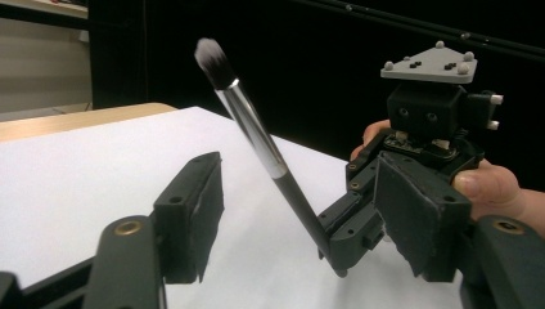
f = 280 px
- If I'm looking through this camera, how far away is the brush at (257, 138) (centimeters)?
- approximately 9.4 centimeters
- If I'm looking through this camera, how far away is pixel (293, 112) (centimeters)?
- approximately 121.0 centimeters
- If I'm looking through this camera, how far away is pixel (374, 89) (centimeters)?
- approximately 104.8 centimeters
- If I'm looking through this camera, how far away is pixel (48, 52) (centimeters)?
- approximately 136.0 centimeters
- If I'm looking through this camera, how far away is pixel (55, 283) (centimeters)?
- approximately 5.6 centimeters
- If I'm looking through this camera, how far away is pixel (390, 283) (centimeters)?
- approximately 25.7 centimeters
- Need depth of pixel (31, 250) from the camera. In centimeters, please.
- approximately 19.3 centimeters
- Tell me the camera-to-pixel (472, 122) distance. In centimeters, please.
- approximately 17.5 centimeters
